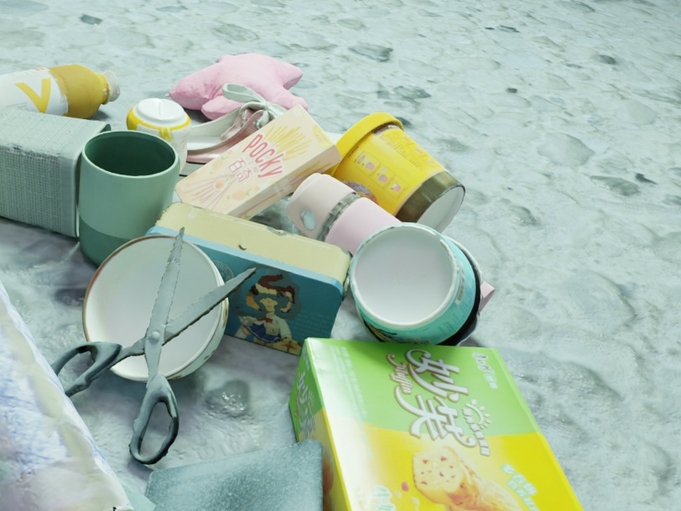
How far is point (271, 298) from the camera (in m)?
0.619
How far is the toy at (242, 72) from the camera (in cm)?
97.8
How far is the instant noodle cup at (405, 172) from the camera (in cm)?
79.2
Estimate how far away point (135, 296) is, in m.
0.568
